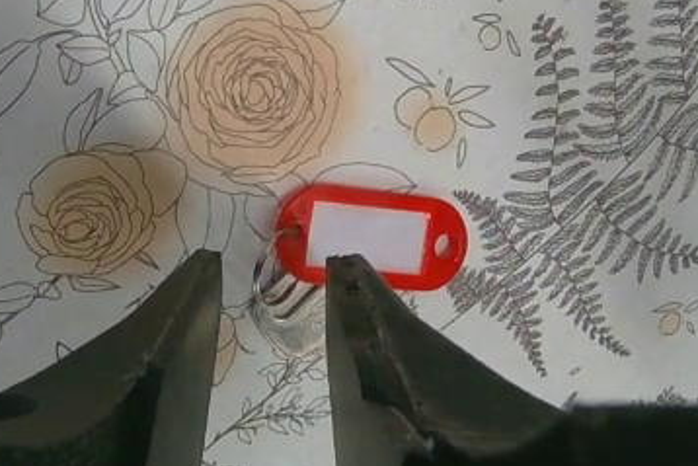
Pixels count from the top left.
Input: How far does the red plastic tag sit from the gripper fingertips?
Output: about 42 mm
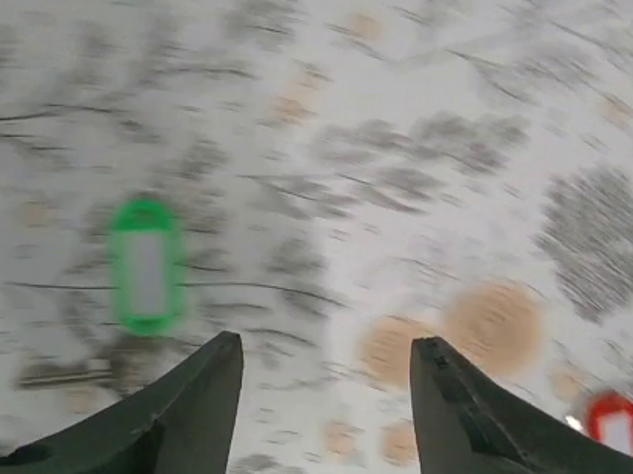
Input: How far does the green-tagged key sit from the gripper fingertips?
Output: about 97 mm
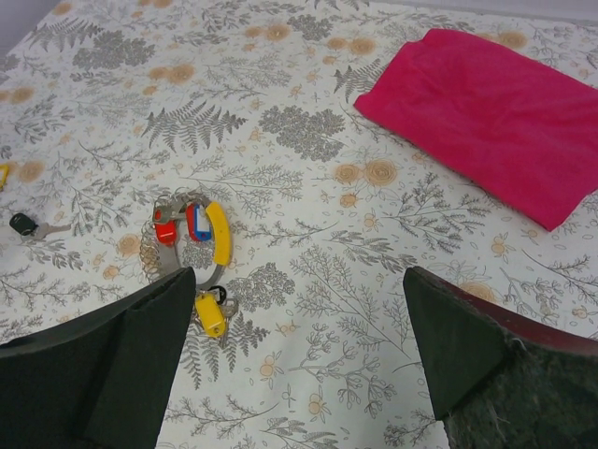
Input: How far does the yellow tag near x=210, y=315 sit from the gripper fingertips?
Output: about 265 mm
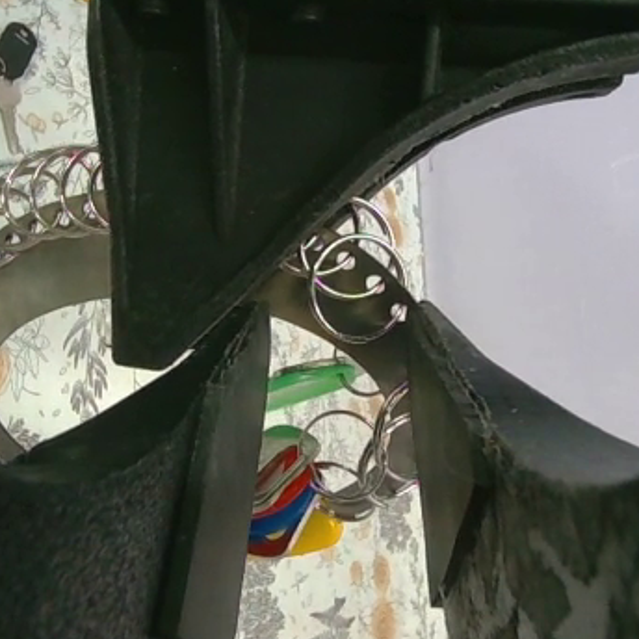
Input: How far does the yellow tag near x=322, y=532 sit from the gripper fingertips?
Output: about 54 mm
